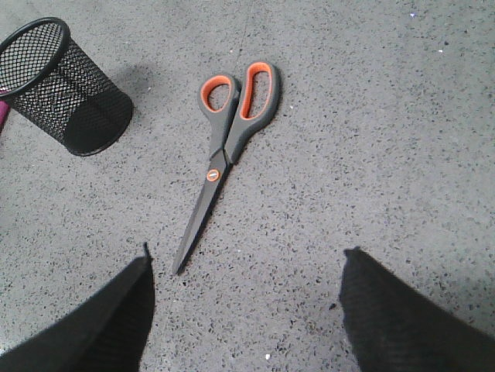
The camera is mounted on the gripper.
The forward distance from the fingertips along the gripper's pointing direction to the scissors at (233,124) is 21.6 cm.
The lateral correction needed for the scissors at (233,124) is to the left.
